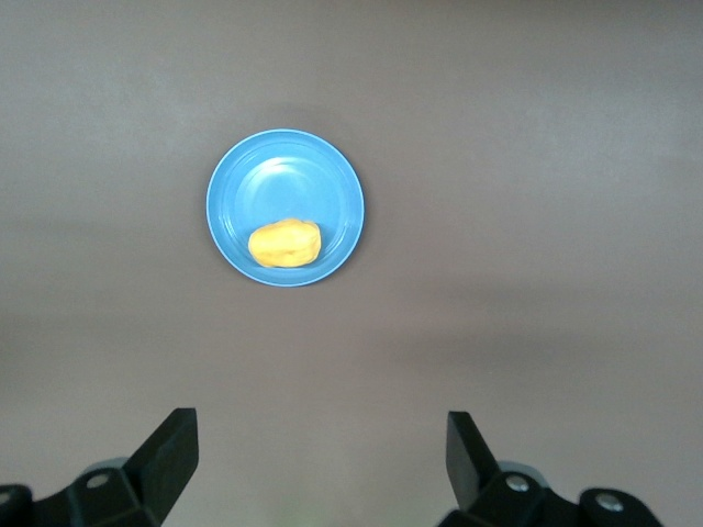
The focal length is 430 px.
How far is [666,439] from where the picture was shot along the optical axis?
639mm

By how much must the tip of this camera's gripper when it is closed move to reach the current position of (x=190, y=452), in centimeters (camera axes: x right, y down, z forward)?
(-4.5, 0.5, -1.9)

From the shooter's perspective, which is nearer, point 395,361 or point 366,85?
point 366,85

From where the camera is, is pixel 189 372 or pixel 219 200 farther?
pixel 189 372

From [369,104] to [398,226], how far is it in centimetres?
16.0

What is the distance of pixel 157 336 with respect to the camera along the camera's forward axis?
1.913ft

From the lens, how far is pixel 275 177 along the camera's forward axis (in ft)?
1.793

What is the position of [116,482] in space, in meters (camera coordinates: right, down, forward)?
(-0.060, 0.055, 0.107)

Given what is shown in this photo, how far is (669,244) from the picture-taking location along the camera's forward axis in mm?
588

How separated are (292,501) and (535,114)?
647 mm

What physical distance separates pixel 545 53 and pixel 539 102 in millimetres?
60

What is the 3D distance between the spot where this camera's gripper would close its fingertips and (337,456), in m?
0.511

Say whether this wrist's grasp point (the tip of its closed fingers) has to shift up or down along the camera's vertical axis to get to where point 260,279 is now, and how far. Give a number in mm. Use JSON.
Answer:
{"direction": "up", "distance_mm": 41}

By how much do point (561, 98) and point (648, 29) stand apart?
0.135 m

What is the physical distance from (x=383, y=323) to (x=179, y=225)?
0.997 feet

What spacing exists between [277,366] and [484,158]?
1.310ft

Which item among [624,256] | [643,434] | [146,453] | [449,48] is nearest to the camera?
[146,453]

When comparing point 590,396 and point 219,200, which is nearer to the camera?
point 219,200

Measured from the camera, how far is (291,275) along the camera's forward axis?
1.825ft

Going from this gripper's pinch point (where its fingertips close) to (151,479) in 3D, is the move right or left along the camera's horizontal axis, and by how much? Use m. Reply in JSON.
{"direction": "left", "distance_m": 0.045}

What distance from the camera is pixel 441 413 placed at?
24.35 inches

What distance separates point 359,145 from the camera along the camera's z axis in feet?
1.801

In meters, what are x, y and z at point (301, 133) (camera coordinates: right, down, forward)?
(-0.065, -0.163, 0.526)

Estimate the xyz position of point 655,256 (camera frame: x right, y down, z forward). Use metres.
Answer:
(0.422, -0.012, 0.590)

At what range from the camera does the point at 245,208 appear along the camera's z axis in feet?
1.809

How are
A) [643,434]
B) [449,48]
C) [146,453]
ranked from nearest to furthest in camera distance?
[146,453], [449,48], [643,434]

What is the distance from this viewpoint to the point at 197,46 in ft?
1.706
